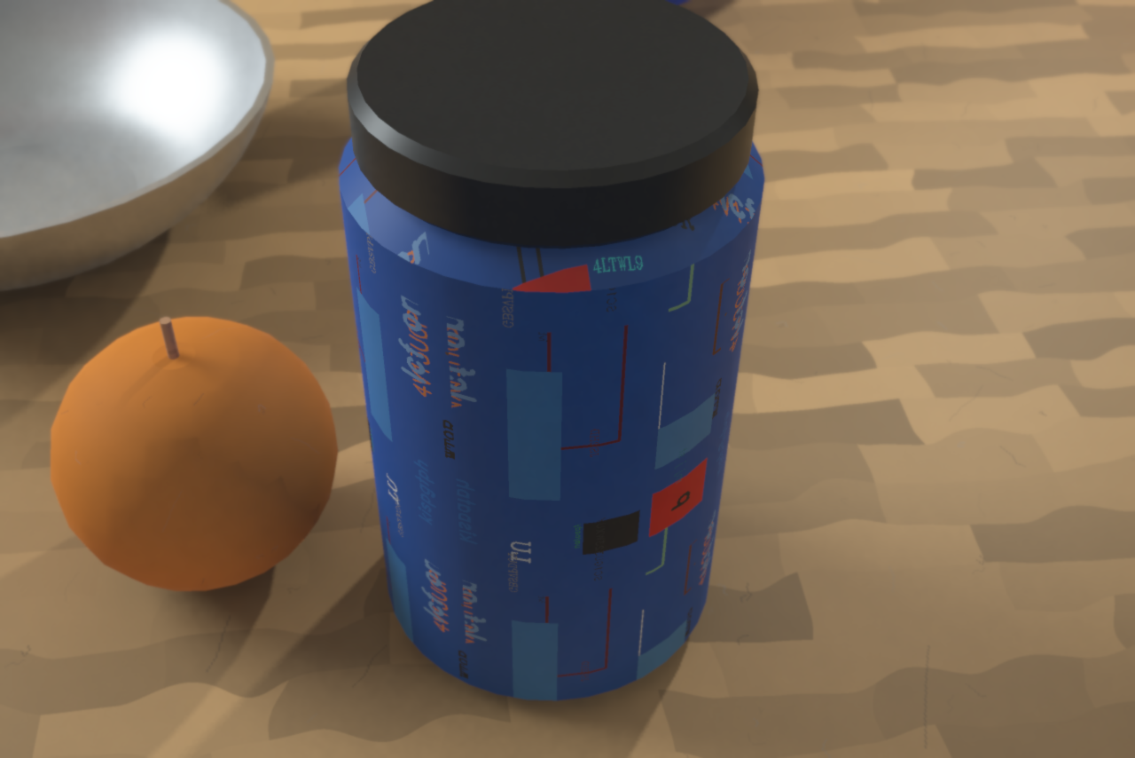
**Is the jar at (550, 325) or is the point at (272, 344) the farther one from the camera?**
The point at (272, 344).

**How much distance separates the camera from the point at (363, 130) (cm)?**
21.3 cm.

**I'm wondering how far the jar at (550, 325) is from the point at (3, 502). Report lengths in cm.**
19.4 cm.

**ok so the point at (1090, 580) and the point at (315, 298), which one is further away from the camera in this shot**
The point at (315, 298).

